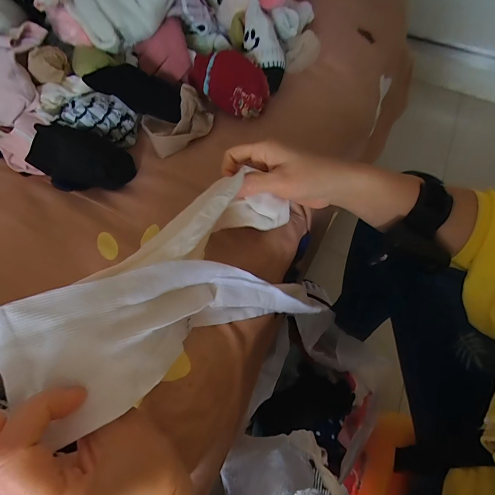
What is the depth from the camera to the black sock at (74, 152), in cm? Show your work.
Opposite edges: (29, 150), (136, 173)
True size across the line of sight ≈ 12.5 cm
Size in the image = √((136 - 29)² + (173 - 150)²) = 109 px
Focal length ≈ 320 px
Depth = focal length × true size / size in the image = 320 × 12.5 / 109 = 36.7 cm
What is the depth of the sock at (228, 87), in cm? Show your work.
Opposite edges: (196, 53), (263, 108)
True size across the line of sight ≈ 11.2 cm
Size in the image = √((263 - 196)² + (108 - 53)²) = 87 px
Depth = focal length × true size / size in the image = 320 × 11.2 / 87 = 41.2 cm
